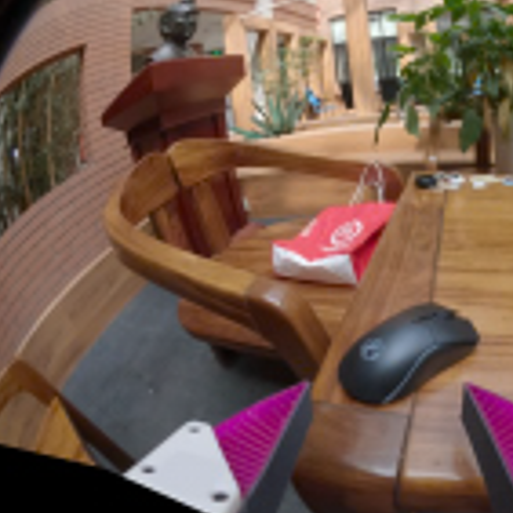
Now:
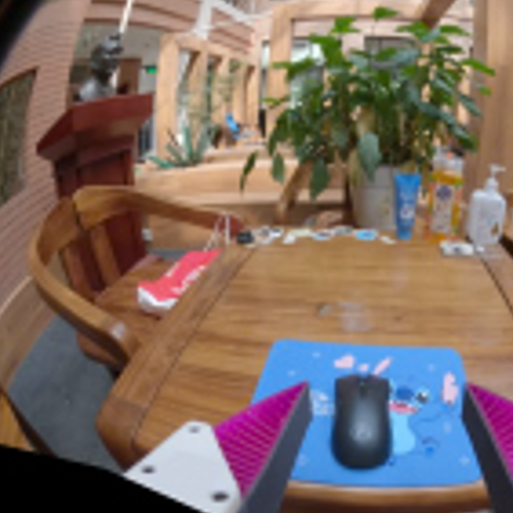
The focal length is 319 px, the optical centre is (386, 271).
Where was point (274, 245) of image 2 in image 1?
[465, 190]
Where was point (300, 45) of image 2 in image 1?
[371, 19]
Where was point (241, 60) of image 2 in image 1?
[312, 36]
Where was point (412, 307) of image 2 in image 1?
out of view
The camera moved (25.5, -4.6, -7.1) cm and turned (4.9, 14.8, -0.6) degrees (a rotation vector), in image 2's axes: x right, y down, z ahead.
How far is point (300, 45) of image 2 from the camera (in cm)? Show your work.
In image 1: (371, 19)
Lens distortion: too large to triangulate
Depth ≈ 548.1 cm
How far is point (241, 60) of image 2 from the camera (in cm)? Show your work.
In image 1: (312, 36)
Lens distortion: too large to triangulate
Depth ≈ 562.9 cm
